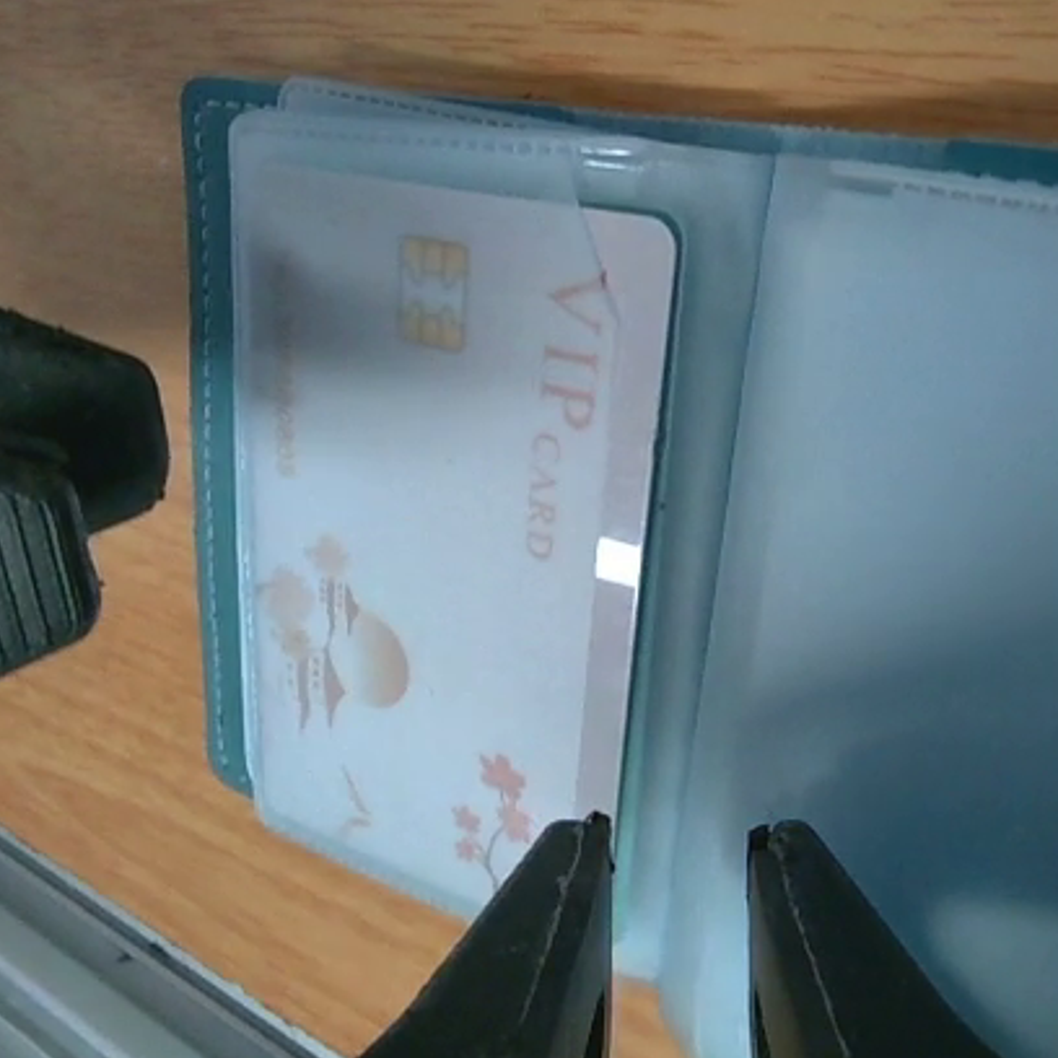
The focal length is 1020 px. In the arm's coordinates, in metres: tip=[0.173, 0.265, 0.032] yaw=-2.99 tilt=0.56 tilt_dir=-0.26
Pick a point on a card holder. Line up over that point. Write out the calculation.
Card holder: pixel (750, 198)
Spot straight below the gripper: (730, 824)
Gap right in the image ≈ 0.000 m
Gap up in the image ≈ 0.061 m
Image right, in the arm's axes = (cos(yaw), sin(yaw)) = (cos(-2.99), sin(-2.99)) = (-0.989, -0.151)
Image up, in the arm's axes = (-sin(yaw), cos(yaw)) = (0.151, -0.989)
Move = gap right · image right + gap up · image up = 0.000 · (-0.989, -0.151) + 0.061 · (0.151, -0.989) = (0.009, -0.060) m
Target = tip + move = (0.173, 0.265) + (0.009, -0.060) = (0.182, 0.205) m
Length of the move = √(0.009² + (-0.060)²) = 0.061 m
Lined up to begin with (within 0.02 m)? 0.061 ≥ 0.02, so no
